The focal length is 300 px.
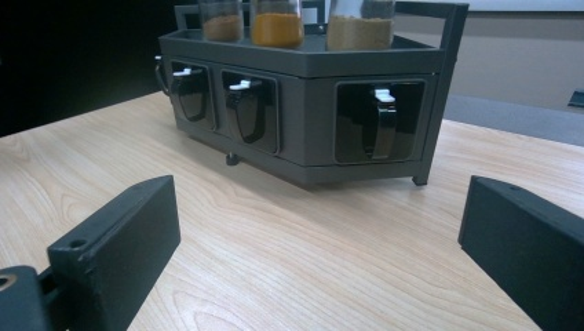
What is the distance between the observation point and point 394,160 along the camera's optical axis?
315mm

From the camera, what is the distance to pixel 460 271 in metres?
0.241

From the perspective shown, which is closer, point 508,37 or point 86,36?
point 86,36

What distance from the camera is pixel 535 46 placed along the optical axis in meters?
1.175

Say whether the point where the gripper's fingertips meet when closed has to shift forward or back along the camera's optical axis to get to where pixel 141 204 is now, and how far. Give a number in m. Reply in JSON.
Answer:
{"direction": "back", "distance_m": 0.037}

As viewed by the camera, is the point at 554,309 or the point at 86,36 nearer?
the point at 554,309

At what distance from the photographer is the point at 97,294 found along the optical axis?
0.060 m

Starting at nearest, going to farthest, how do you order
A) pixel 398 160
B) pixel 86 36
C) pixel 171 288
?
1. pixel 171 288
2. pixel 398 160
3. pixel 86 36

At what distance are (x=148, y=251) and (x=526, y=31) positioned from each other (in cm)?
156.1

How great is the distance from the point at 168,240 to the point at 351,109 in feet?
0.746

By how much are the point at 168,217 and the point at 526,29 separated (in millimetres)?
1550

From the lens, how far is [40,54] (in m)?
0.704

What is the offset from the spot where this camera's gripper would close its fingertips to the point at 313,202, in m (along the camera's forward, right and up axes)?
(0.218, 0.015, -0.033)

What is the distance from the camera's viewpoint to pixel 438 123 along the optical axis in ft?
0.978

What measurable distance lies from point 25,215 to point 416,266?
1.329 ft

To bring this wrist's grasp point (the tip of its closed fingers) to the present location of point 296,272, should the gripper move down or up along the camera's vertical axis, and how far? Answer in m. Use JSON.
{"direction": "down", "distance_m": 0.081}

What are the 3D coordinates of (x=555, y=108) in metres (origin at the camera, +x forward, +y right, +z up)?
(1.218, 1.082, 0.236)

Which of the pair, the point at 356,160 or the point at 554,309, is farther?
the point at 356,160

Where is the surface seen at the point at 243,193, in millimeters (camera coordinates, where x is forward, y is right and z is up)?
(349, -56, -32)

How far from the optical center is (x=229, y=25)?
0.418 m

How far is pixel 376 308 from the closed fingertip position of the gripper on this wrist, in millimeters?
151

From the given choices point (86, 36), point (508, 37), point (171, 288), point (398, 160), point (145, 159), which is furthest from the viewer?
point (508, 37)

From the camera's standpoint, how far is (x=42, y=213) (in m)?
0.329

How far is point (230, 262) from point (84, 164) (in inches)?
11.86

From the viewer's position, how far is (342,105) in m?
0.281

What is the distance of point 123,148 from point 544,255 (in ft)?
1.669

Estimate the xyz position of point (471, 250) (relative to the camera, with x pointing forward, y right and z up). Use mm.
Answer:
(93, 57, -26)
